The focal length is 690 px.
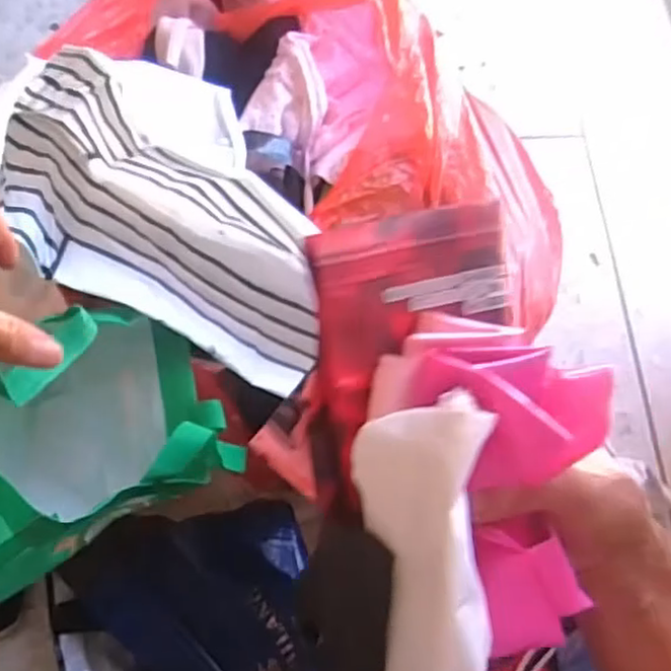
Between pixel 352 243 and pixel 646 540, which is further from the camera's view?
pixel 646 540

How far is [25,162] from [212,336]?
196mm

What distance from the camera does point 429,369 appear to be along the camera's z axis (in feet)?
0.92

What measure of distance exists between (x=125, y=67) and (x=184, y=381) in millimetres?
354

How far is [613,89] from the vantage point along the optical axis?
1112mm

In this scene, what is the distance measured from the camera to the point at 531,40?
3.777ft

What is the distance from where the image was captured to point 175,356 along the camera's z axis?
1.856 feet

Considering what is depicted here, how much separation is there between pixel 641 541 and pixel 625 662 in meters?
0.06

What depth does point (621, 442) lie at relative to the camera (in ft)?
3.01

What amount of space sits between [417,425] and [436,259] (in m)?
0.09

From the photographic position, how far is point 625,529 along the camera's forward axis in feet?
1.10

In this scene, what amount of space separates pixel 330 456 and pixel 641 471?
653mm

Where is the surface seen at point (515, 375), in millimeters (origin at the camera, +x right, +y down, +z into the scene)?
(77, 19, 318)

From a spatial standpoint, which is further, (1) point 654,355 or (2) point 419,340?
(1) point 654,355

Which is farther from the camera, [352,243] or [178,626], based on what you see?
[178,626]

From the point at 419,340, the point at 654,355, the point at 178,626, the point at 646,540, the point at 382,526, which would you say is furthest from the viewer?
the point at 654,355

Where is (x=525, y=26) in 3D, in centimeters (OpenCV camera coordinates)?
(28.0, -46.5, 115.1)

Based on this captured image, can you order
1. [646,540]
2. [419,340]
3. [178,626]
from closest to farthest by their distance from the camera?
[419,340], [646,540], [178,626]

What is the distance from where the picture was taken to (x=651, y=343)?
95.8cm

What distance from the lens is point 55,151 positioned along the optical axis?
0.55 metres

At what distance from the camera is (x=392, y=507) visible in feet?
0.83

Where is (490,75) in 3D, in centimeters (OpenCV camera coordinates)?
(22.8, -39.5, 114.8)

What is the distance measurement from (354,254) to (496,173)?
65.2cm
